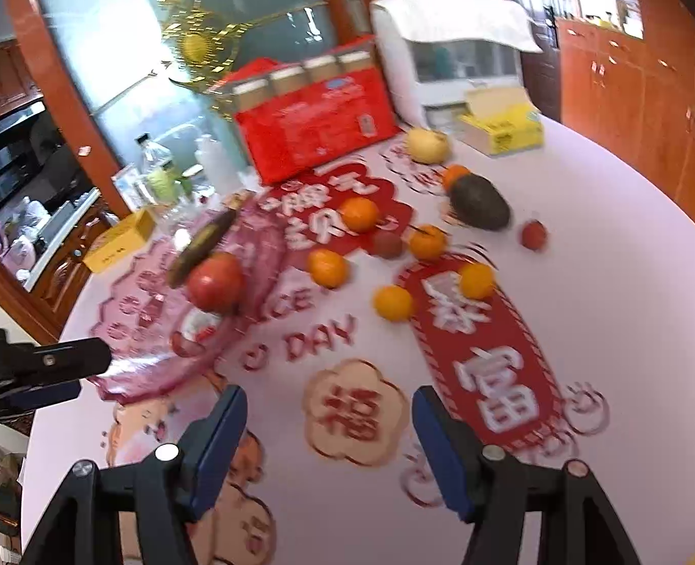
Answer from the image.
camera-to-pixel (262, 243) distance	33.7 centimetres
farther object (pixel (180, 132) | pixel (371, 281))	pixel (180, 132)
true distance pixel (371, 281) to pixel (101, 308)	34.0 centimetres
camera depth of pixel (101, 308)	30.7 centimetres
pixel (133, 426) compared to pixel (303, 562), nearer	pixel (303, 562)
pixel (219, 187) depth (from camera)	58.2 centimetres
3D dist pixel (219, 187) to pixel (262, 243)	33.4 centimetres
